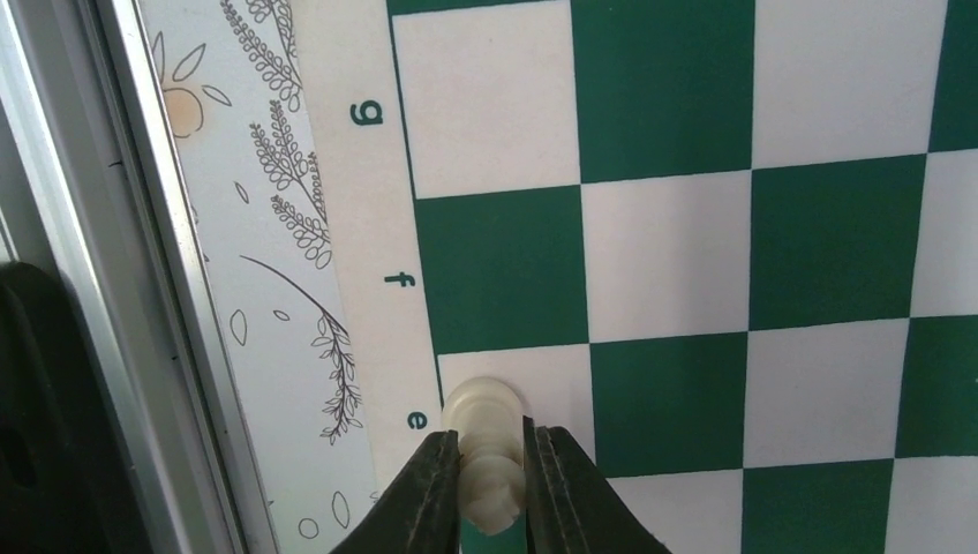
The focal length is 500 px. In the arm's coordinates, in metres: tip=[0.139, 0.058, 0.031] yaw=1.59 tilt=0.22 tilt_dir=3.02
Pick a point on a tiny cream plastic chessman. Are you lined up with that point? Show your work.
Tiny cream plastic chessman: at (483, 409)
Going straight down, the gripper lands at: (501, 457)
Gap right in the image: about -0.003 m
Gap up in the image: about 0.000 m
Image right, in the arm's axes = (cos(yaw), sin(yaw)) = (cos(1.59), sin(1.59)) = (-0.019, 1.000)
Image up, in the arm's axes = (-sin(yaw), cos(yaw)) = (-1.000, -0.019)
Move = gap right * image right + gap up * image up = -0.003 * (-0.019, 1.000) + 0.000 * (-1.000, -0.019) = (0.000, -0.003) m
Target = tip + move = (0.139, 0.058) + (0.000, -0.003) = (0.139, 0.055) m
Length of the move = sqrt(0.000^2 + (-0.003)^2) = 0.003 m
Lined up (within 0.02 m)? 0.003 < 0.02, so yes
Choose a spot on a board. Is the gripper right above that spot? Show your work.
Board: at (649, 185)
Going straight down, the gripper lands at: (501, 457)
Gap right in the image: about 0.034 m
Gap up in the image: about 0.049 m
Image right, in the arm's axes = (cos(yaw), sin(yaw)) = (cos(1.59), sin(1.59)) = (-0.019, 1.000)
Image up, in the arm's axes = (-sin(yaw), cos(yaw)) = (-1.000, -0.019)
Move = gap right * image right + gap up * image up = 0.034 * (-0.019, 1.000) + 0.049 * (-1.000, -0.019) = (-0.050, 0.033) m
Target = tip + move = (0.139, 0.058) + (-0.050, 0.033) = (0.089, 0.091) m
Length of the move = sqrt((-0.050)^2 + 0.033^2) = 0.060 m
Lined up (within 0.02 m)? 0.060 >= 0.02, so no
